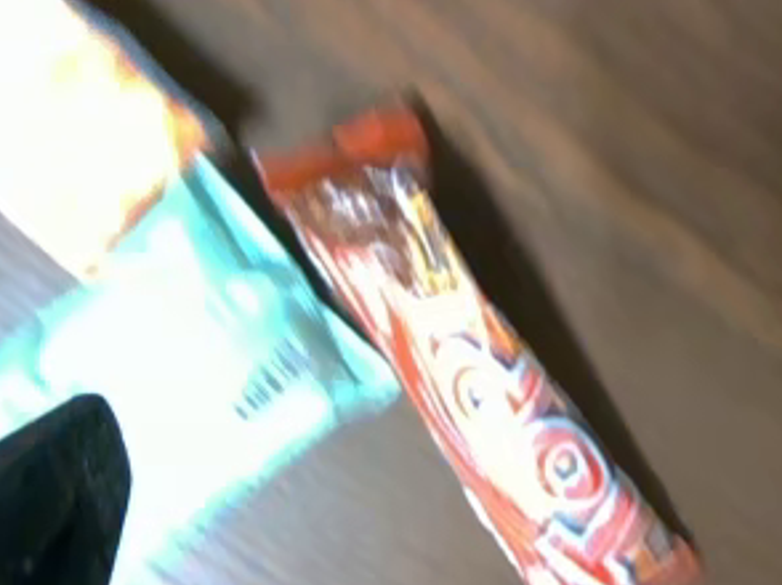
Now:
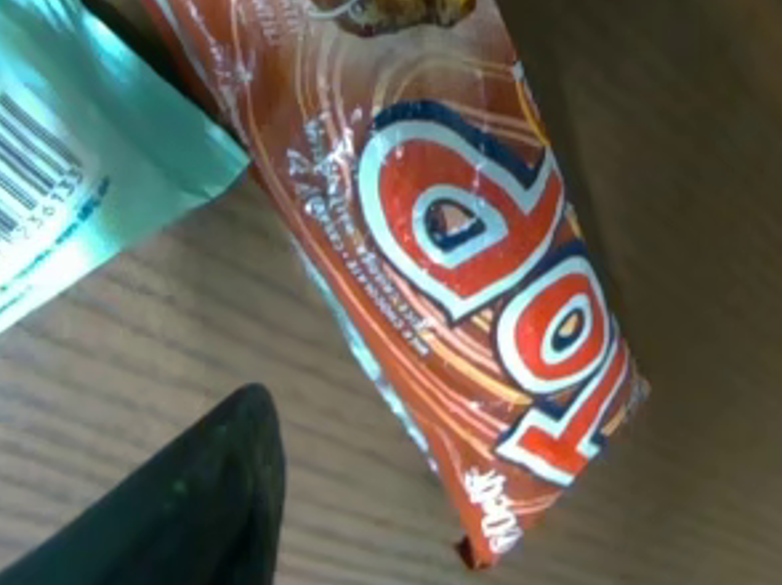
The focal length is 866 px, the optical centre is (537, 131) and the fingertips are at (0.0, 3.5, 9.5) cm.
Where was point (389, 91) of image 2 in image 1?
[440, 326]
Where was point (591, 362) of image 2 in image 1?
[595, 494]
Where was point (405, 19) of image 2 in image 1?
[438, 289]
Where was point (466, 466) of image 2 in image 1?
[528, 565]
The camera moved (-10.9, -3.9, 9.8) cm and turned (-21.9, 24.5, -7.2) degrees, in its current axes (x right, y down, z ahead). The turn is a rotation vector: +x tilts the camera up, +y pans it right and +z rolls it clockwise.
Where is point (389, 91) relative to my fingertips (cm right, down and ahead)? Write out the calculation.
In image 1: (440, 326)
Lens distortion: small
Corrected for the turn = (440, 326) rotated by (21.9, -24.5, 7.2) degrees = (12, -52)
Parallax in x = 12 - 389 = -377 px
Pixels from centre = 12 - 537 = -525 px
Depth = (focal length * move right - pixels from centre * move ahead) / parallax = (866 * (-10.9) - (-525) * 9.8) / (-377) = (-9439.4 - (-5145)) / (-377) = -4294.4 / (-377) = 11.4 cm
Right of the camera = (x - centre x) * depth / focal length = (389 - 537) * 11.4 / 866 = -1.9 cm
Down from the camera = (y - centre y) * depth / focal length = (91 - 131) * 11.4 / 866 = -0.5 cm
From the fingertips = (right, down, depth) - fingertips = (-1.9, -0.5, 11.4) - (0.0, 3.5, 9.5) = (-1.9, -4.0, 1.9) cm
Between the fingers? no
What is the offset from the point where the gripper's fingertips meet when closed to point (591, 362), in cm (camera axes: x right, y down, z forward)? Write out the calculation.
In image 1: (595, 494)
Lens distortion: small
Corrected for the turn = (595, 494) rotated by (21.9, -24.5, 7.2) degrees = (191, 133)
Parallax in x = 191 - 591 = -400 px
Pixels from centre = 191 - 537 = -346 px
Depth = (focal length * move right - pixels from centre * move ahead) / parallax = (866 * (-10.9) - (-346) * 9.8) / (-400) = (-9439.4 - (-3390.8)) / (-400) = -6048.6 / (-400) = 15.1 cm
Right of the camera = (x - centre x) * depth / focal length = (591 - 537) * 15.1 / 866 = 0.9 cm
Down from the camera = (y - centre y) * depth / focal length = (362 - 131) * 15.1 / 866 = 4.0 cm
From the fingertips = (right, down, depth) - fingertips = (0.9, 4.0, 15.1) - (0.0, 3.5, 9.5) = (0.9, 0.5, 5.6) cm
Between the fingers? no
